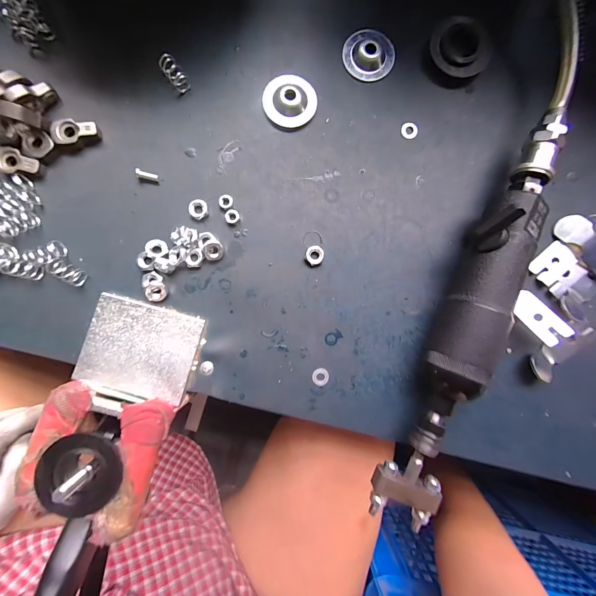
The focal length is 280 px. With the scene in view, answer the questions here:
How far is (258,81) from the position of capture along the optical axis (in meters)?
0.210

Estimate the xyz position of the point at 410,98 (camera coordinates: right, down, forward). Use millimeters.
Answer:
(86, -152, 215)

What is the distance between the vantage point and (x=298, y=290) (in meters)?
0.206

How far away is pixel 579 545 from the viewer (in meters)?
0.466

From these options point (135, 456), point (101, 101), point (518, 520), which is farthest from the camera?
point (518, 520)

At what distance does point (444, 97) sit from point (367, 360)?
0.210m

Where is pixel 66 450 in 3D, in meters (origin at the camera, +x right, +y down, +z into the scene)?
(-0.139, 0.092, 0.168)

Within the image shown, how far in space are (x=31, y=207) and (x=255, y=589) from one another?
397 mm

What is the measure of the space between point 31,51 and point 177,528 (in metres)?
0.432

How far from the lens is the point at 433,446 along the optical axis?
18.0 centimetres

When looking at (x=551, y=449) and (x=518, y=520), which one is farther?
(x=518, y=520)

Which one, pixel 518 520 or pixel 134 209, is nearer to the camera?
pixel 134 209

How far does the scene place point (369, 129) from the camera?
213mm

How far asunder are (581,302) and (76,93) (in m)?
0.400

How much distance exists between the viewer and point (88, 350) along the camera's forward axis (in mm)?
192

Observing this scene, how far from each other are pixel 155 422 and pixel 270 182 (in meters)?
0.179

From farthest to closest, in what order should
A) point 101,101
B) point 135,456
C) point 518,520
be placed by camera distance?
point 518,520
point 101,101
point 135,456

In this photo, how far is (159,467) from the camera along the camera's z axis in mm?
368

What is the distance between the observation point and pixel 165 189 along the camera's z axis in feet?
0.675

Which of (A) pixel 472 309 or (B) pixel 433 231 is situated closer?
(A) pixel 472 309

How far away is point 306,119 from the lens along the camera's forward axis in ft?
0.686

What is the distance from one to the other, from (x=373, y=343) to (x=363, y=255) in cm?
6.6

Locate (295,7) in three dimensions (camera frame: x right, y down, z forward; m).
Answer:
(-0.002, -0.219, 0.212)
